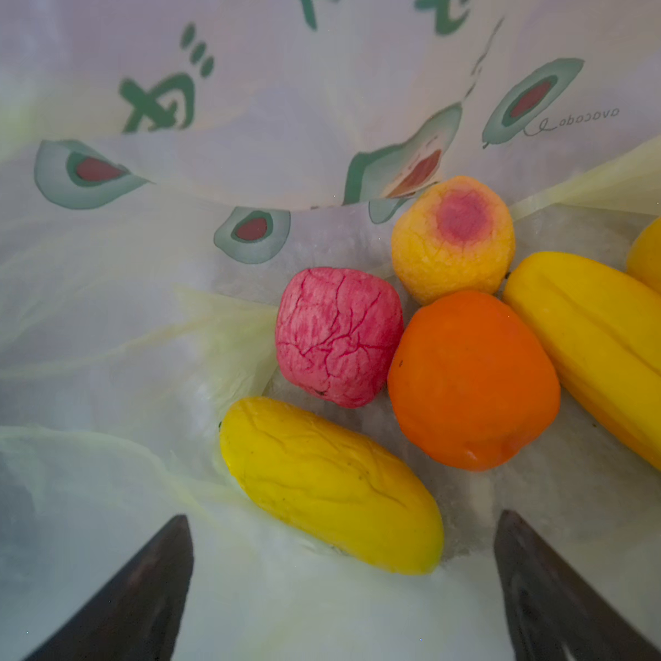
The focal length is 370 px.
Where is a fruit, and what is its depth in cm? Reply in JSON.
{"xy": [472, 378], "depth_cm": 14.8}
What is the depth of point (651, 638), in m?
0.157
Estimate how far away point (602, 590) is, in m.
0.166
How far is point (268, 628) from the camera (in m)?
0.193
